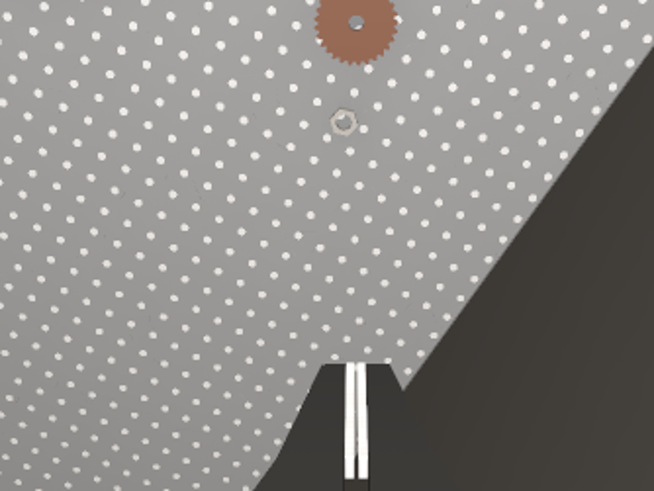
Input: Say which is nearer to the lens: the spot at pixel (482,347) or the gear at (349,6).
(A) the spot at pixel (482,347)
(B) the gear at (349,6)
Output: (B) the gear at (349,6)
Input: What's the distance between the spot at pixel (6,143) and the nut at (343,130)?
(A) 39.7 centimeters
(B) 69.5 centimeters
(C) 22.7 centimeters
(D) 12.9 centimeters
Output: (C) 22.7 centimeters
Input: With the nut at (343,130) as zero, what's the depth of the spot at pixel (212,439)?
(A) 38.1 centimeters
(B) 5.9 centimeters
(C) 20.4 centimeters
(D) 10.9 centimeters
Output: (D) 10.9 centimeters
Input: Is the spot at pixel (531,290) more than 44 centimeters from where the picture was taken?
(A) No
(B) Yes
Output: (B) Yes
Input: The spot at pixel (212,439) from the spot at pixel (609,382), distance?
(A) 33.8 centimeters
(B) 15.5 centimeters
(C) 73.9 centimeters
Output: (A) 33.8 centimeters
Input: In this picture, how far from the camera is the spot at pixel (91,182)?
(A) 81.1 centimeters
(B) 44.2 centimeters
(C) 24.1 centimeters
Output: (B) 44.2 centimeters
